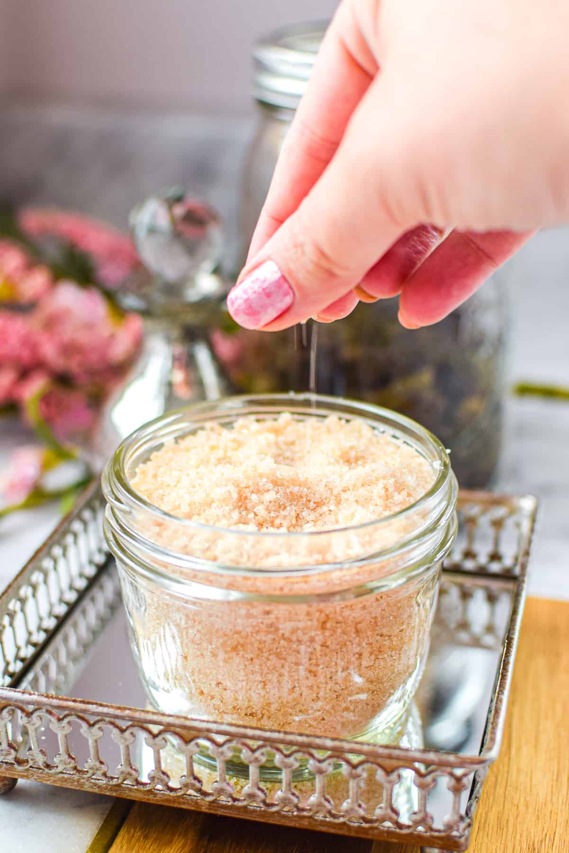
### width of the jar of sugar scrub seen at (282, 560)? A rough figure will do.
3 in

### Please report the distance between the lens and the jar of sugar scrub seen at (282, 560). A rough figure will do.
10 in

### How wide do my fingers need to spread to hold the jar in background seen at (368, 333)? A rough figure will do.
3 in

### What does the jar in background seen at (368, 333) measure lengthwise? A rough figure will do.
6 in

